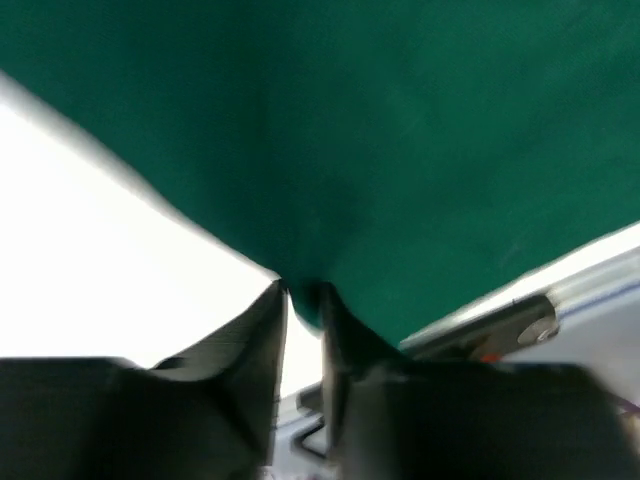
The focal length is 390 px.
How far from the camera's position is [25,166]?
0.12 m

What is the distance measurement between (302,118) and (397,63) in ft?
0.10

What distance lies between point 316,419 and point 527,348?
0.646 feet

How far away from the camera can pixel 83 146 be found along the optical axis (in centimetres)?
11.6

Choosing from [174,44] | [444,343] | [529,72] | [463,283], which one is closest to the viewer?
[174,44]

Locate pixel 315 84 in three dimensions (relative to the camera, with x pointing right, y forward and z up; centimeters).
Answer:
(-0.1, 11.2, 4.6)

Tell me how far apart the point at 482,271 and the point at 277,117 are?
14.1 cm

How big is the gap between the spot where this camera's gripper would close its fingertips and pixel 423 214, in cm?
5.8

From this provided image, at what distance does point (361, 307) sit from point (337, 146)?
91 millimetres

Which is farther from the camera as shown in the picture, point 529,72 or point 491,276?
point 491,276

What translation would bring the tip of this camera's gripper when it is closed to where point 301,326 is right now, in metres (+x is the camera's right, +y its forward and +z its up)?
(-0.005, 0.082, -0.031)

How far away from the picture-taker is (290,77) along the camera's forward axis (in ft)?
0.36

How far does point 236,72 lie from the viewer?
4.16 inches

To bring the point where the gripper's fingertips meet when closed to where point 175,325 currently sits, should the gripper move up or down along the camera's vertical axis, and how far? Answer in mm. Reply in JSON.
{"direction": "down", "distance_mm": 25}

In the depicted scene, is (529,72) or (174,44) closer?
(174,44)

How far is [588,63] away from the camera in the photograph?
125mm

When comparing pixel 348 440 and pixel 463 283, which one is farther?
pixel 463 283

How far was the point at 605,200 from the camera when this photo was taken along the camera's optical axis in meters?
0.18

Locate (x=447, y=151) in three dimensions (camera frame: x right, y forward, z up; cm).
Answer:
(4.6, 14.1, 3.3)

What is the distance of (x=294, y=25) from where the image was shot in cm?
10.0

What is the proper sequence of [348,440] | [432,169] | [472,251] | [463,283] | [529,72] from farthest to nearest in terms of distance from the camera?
[463,283], [472,251], [432,169], [529,72], [348,440]

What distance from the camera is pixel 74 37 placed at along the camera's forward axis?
0.09m

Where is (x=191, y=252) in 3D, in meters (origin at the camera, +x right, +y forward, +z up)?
(-0.053, 0.165, -0.003)

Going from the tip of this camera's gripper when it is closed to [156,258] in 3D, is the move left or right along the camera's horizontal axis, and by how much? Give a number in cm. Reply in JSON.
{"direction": "left", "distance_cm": 6.3}

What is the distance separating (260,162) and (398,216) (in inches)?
2.43

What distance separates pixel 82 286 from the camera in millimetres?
168

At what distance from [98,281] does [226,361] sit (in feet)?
0.40
